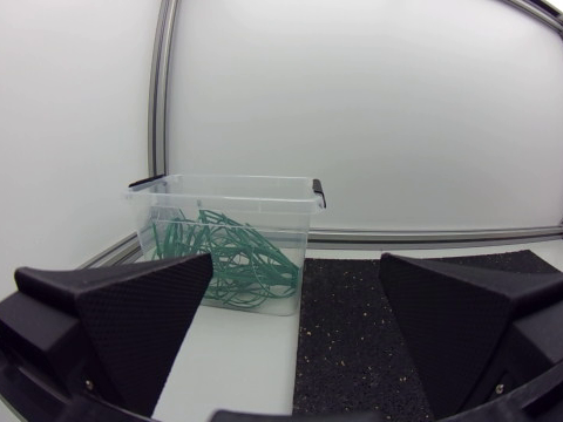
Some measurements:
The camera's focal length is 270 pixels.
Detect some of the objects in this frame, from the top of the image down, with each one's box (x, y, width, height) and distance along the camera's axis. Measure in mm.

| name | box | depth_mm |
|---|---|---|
| clear plastic bin | [127, 175, 199, 140] | 314 |
| green cable | [152, 210, 148, 98] | 332 |

